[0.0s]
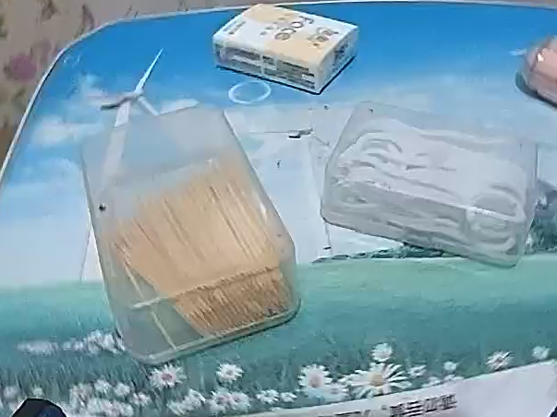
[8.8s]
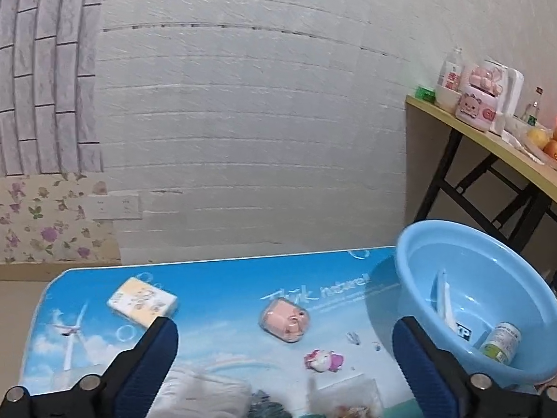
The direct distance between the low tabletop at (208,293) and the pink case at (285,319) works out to 100 mm.
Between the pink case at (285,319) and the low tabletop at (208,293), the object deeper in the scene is the low tabletop.
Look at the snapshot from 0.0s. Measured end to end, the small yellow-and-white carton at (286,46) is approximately 69 mm.
